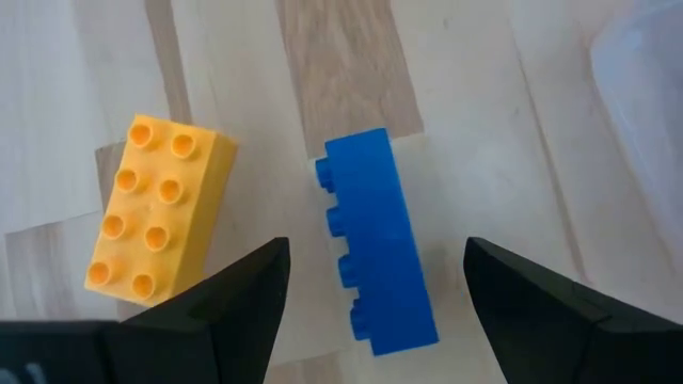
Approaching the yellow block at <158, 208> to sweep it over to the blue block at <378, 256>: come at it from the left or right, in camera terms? left
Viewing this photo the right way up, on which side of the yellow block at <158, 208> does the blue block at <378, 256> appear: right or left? right
